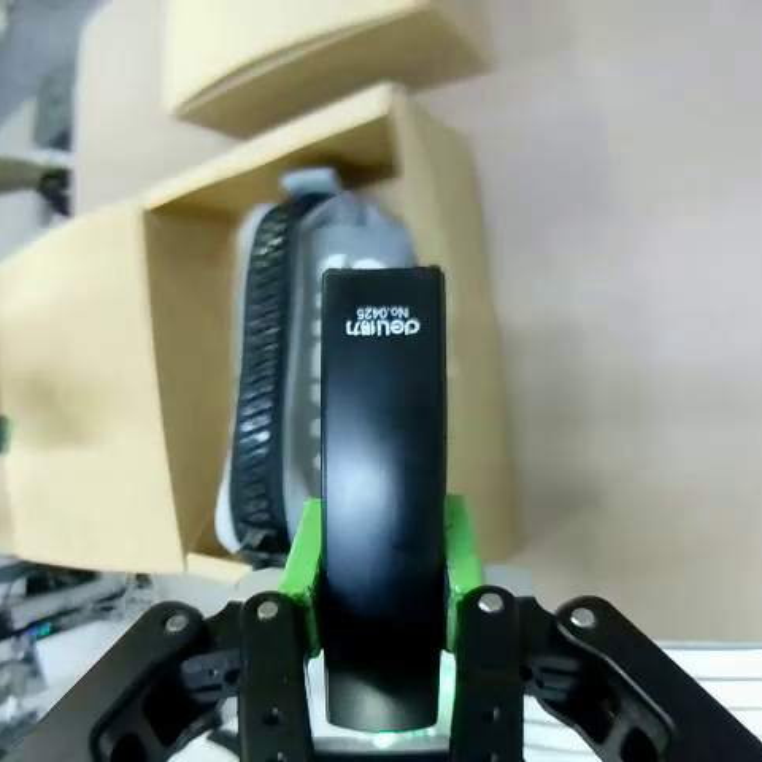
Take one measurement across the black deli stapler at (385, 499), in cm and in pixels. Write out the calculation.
Physical size ≈ 2.5 cm
Edge pixels: (321, 499), (443, 499)
Apparent size = 443 - 321 = 122 px
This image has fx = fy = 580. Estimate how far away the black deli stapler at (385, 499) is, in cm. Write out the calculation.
Depth = focal length × physical size / apparent size = 580 × 2.5 / 122 = 11.9 cm
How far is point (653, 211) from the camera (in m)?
0.26
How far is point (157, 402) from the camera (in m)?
0.33
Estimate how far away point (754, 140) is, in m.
0.22
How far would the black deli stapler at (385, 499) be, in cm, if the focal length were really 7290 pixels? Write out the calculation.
Depth = focal length × physical size / apparent size = 7290 × 2.5 / 122 = 149.4 cm
